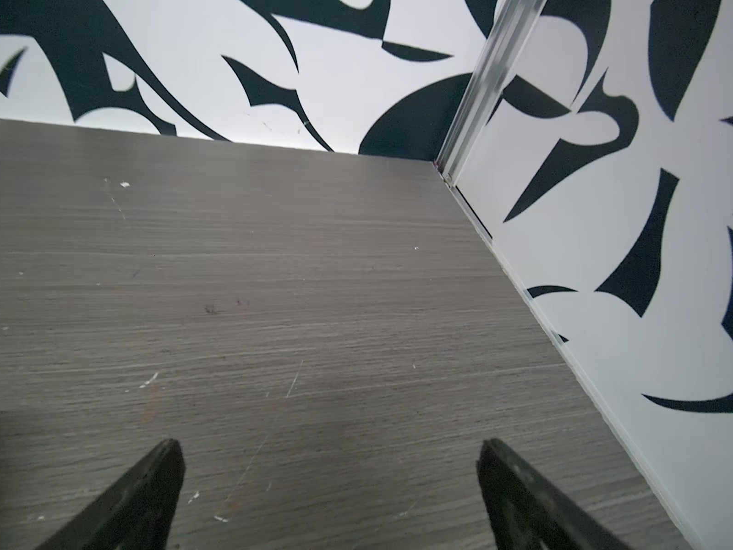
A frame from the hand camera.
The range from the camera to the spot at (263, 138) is 0.437 m.
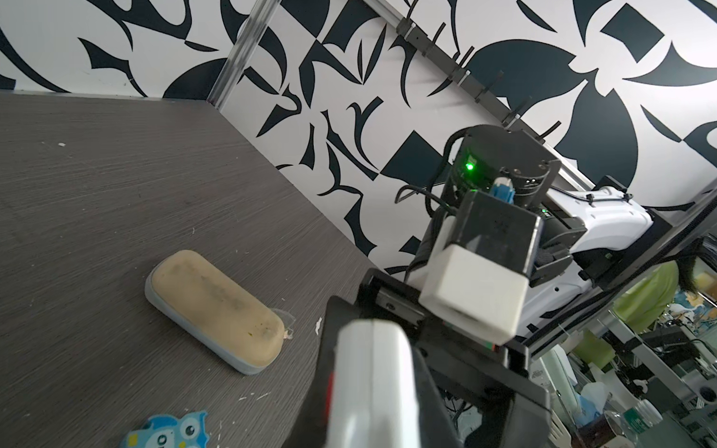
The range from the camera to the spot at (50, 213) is 0.395 m.
